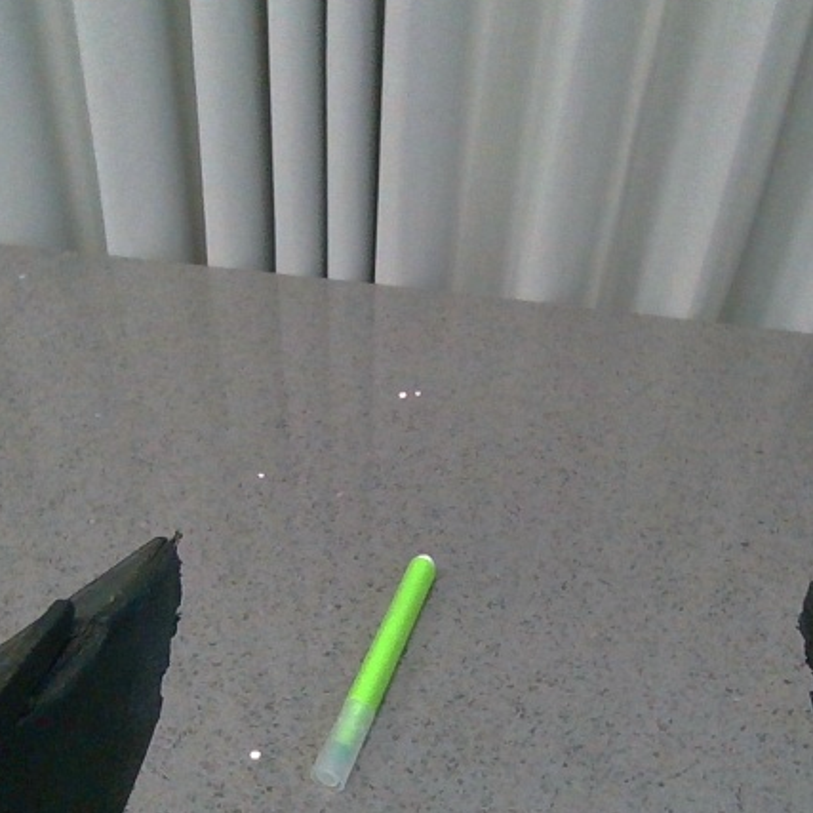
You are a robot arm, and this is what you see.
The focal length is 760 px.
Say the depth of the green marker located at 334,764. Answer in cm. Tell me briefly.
Estimated at 31 centimeters.
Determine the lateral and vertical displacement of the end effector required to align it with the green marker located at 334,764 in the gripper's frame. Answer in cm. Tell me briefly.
That's 4 centimeters left and 22 centimeters down.
